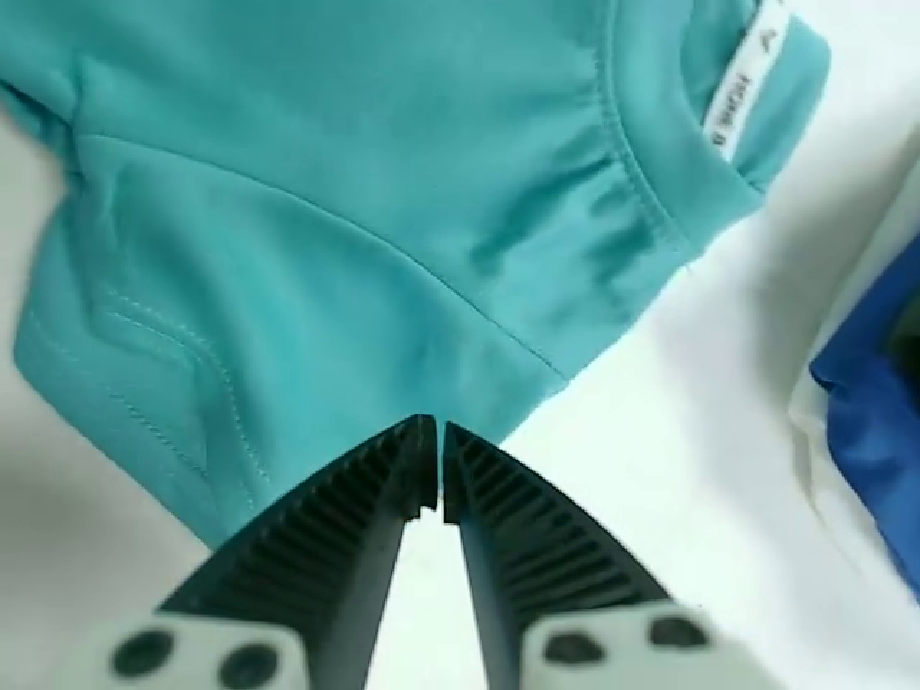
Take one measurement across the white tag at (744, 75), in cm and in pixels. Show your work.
Actual span ≈ 1.1 cm
Edges: (728, 68), (763, 84)
Span in the image = √((763 − 728)² + (84 − 68)²) = 38 px
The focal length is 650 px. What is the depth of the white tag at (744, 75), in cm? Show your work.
Distance from the camera = focal length × actual span / span in the image = 650 × 1.1 / 38 = 18.8 cm
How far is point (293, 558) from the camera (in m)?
0.092
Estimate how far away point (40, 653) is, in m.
0.179
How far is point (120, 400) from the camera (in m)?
0.172
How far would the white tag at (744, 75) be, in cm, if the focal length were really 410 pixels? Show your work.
Distance from the camera = focal length × actual span / span in the image = 410 × 1.1 / 38 = 11.9 cm
